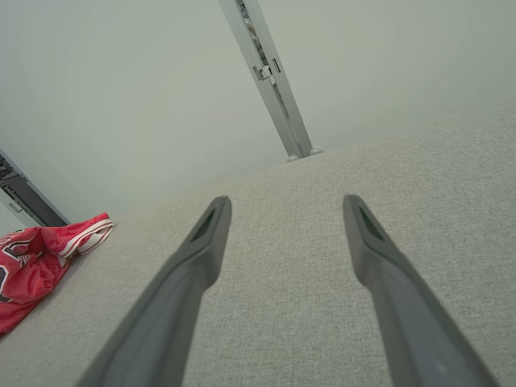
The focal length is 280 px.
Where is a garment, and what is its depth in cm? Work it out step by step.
Pixel: (15, 271)
Endpoints: (0, 239), (50, 291)
Span in the image = sqrt((50 - 0)^2 + (291 - 239)^2) = 72 px
Physical span: about 10.8 cm
Distance = focal length * physical span / span in the image = 280 * 10.8 / 72 = 42.0 cm
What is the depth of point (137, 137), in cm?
88.3
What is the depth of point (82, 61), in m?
0.771
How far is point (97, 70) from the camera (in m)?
0.780
